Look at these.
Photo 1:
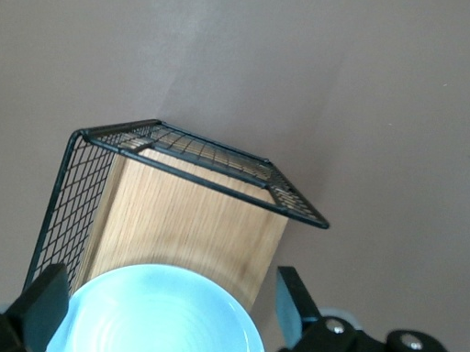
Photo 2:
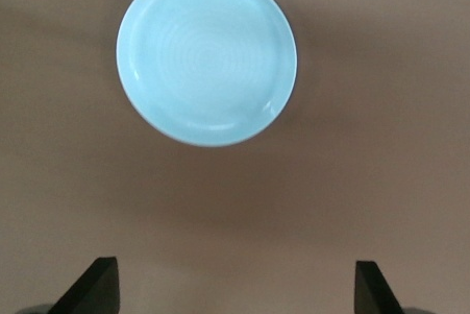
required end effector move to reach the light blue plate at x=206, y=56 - Left by 5 cm, up by 10 cm and forward by 28 cm
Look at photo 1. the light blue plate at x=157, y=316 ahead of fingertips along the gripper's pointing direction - 13 cm
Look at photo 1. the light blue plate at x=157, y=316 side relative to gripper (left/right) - Left
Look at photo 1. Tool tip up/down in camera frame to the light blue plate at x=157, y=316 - Down
